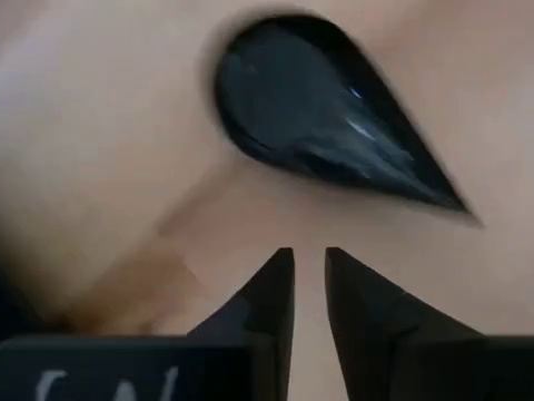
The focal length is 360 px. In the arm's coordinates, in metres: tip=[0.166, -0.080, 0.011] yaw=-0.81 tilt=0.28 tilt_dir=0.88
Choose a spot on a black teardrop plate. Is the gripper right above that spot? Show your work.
Black teardrop plate: pixel (312, 113)
Going straight down, the gripper lands at: (308, 250)
Gap right in the picture ≈ 0.000 m
Gap up in the picture ≈ 0.047 m
Picture right, in the arm's axes = (cos(yaw), sin(yaw)) = (cos(-0.81), sin(-0.81)) = (0.689, -0.724)
Picture up, in the arm's axes = (-sin(yaw), cos(yaw)) = (0.724, 0.689)
Move = gap right × picture right + gap up × picture up = 0.000 × (0.689, -0.724) + 0.047 × (0.724, 0.689) = (0.034, 0.032) m
Goal = tip + move = (0.166, -0.080) + (0.034, 0.032) = (0.200, -0.048) m
Length of the move = √(0.034² + 0.032²) = 0.047 m
Lined up (within 0.02 m)? 0.047 ≥ 0.02, so no
